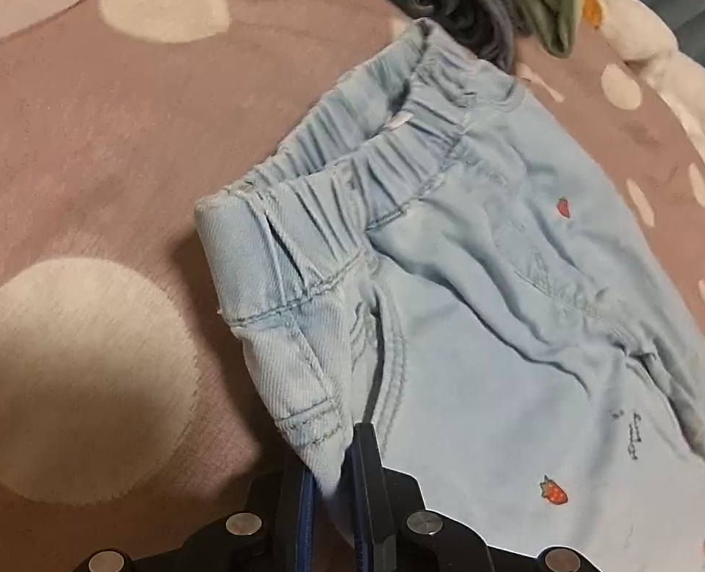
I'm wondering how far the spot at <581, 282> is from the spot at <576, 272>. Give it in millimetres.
7
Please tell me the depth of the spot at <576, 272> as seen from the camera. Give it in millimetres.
249
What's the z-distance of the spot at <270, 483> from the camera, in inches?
3.7
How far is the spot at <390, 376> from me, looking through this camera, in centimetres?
13.9
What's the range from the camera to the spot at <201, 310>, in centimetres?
12.2
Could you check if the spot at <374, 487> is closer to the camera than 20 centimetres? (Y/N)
Y
